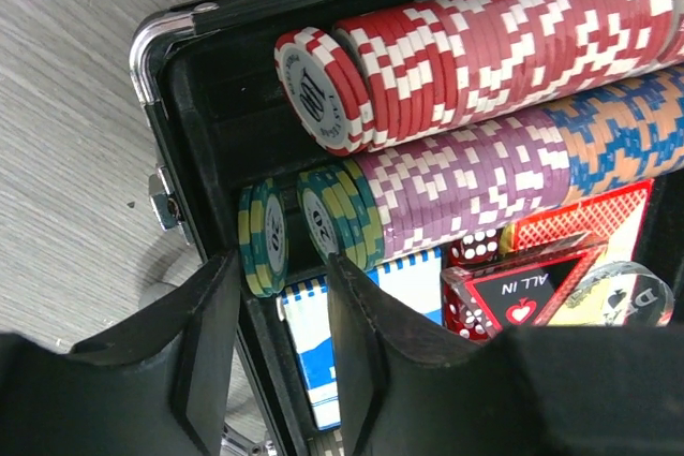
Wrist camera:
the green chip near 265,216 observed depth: 14.5 centimetres
